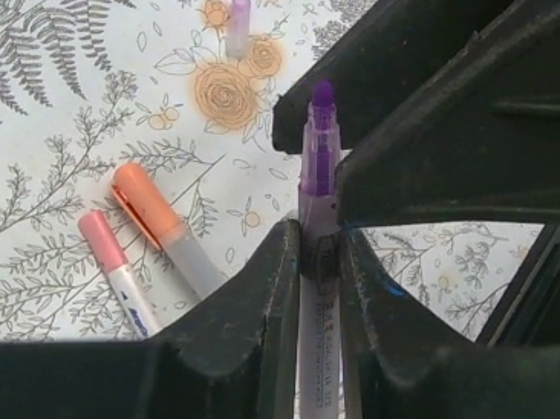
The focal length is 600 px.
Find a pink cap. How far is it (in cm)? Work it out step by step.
Position in the image: (94, 225)
Endpoints: (87, 213), (117, 268)
Apparent size = √((117 − 87)² + (268 − 213)²) = 63 px
Real size ≈ 3.1 cm
Distance = focal length × real size / apparent size = 600 × 3.1 / 63 = 29.5 cm
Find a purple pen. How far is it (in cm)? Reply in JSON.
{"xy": [322, 136], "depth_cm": 13.2}
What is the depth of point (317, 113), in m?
0.131
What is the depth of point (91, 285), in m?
0.291
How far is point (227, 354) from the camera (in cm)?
7.2
